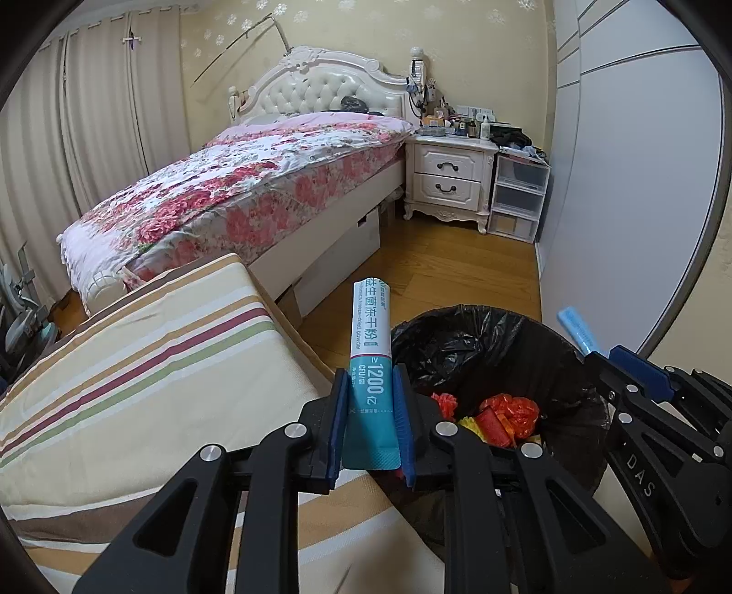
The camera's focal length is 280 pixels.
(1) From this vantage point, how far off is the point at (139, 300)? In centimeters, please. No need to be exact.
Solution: 26 cm
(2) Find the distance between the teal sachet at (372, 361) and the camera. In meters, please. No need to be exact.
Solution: 0.12 m
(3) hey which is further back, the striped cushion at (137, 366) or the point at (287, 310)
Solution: the point at (287, 310)
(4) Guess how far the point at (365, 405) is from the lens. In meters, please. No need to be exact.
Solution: 0.11 m
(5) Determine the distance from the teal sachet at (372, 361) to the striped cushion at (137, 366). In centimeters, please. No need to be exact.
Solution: 23 cm
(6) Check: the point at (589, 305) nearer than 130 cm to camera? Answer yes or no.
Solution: yes
